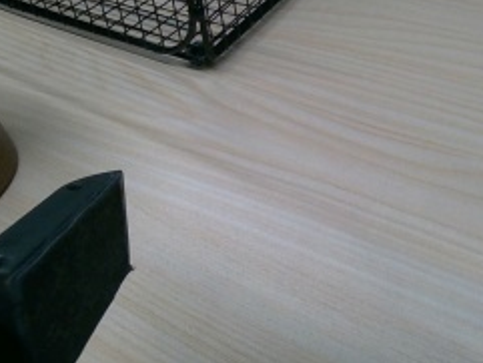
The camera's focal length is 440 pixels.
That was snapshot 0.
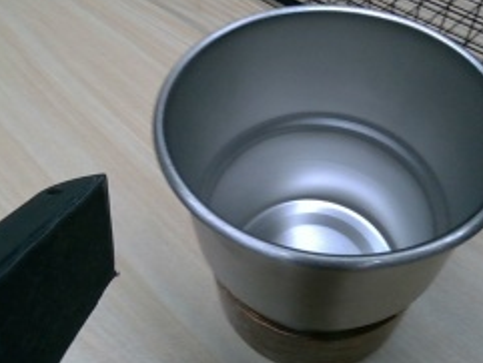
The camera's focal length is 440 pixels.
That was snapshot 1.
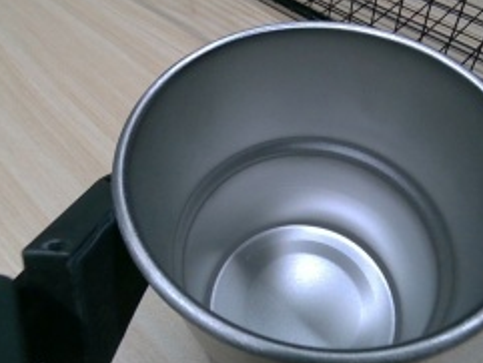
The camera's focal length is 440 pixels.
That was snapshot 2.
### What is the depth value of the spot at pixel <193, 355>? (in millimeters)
145 mm, roughly.

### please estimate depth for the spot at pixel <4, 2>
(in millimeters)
The depth is 278 mm.

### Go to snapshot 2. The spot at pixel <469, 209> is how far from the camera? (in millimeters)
About 83 mm from the camera.

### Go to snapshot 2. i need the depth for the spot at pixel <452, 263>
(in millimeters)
Close to 89 mm.

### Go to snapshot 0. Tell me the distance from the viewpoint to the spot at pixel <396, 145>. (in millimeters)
Approximately 195 mm.

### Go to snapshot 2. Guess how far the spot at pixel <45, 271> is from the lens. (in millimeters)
Somewhere near 64 mm.

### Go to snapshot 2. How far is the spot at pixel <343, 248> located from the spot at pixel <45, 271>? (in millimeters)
Around 86 mm.

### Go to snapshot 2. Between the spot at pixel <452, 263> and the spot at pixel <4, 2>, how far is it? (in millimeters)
It's about 299 mm.

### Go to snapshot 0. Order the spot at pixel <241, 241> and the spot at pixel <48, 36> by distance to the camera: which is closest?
The spot at pixel <241, 241> is in front.

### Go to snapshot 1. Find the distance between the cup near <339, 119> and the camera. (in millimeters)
143 mm.

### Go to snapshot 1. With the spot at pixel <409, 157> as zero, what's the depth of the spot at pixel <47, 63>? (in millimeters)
114 mm, approximately.

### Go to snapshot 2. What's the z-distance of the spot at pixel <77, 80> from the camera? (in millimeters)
Looks like 228 mm.

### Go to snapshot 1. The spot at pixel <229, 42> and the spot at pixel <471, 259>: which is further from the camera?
The more distant is the spot at pixel <471, 259>.

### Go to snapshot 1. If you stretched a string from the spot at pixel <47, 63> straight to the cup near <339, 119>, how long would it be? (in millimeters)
Approximately 180 mm.

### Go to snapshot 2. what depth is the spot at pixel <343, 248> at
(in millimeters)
Looks like 127 mm.

